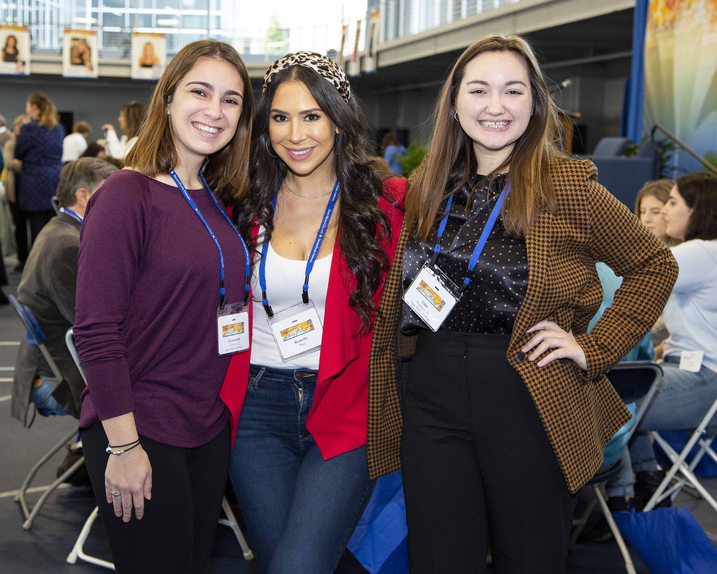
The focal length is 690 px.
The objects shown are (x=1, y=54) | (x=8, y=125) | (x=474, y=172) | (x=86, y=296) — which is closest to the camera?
(x=86, y=296)

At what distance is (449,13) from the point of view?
1385 centimetres

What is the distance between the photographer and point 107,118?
76.6ft

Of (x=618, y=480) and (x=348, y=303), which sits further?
(x=618, y=480)

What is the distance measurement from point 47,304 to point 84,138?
995 centimetres

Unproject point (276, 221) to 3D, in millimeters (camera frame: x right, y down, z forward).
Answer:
(-235, -190, 1986)

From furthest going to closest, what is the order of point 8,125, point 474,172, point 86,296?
point 8,125, point 474,172, point 86,296

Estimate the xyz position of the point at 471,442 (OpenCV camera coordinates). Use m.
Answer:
(0.26, 0.36, 1.59)

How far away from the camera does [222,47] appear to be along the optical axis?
70.3 inches

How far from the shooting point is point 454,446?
1.58 m

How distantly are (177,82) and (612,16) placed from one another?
32.3ft

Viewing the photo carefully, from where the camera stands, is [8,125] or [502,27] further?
[8,125]

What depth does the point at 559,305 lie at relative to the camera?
1578 mm

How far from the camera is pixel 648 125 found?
8.97m

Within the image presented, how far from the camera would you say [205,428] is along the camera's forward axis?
1.65 meters

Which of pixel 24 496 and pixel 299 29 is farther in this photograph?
pixel 299 29

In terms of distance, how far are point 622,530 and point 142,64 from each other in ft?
61.7

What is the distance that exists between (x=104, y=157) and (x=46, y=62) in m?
17.2

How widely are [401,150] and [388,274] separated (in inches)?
468

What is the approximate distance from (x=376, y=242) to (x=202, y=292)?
0.51 m

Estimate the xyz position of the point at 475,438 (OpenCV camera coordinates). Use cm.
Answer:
(27, 35, 157)

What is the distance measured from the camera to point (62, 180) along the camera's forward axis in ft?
11.3

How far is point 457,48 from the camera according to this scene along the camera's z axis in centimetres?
1366
